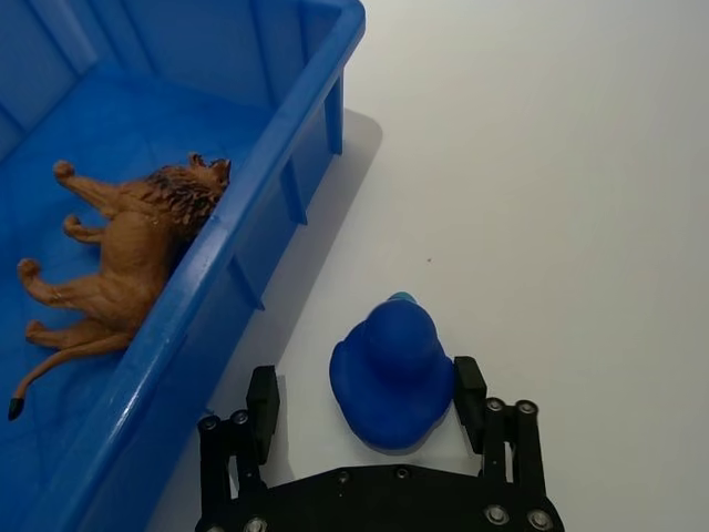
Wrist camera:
The real-world width of the blue duck is close to five centimetres.
The blue duck appears at a camera distance of fifteen centimetres.
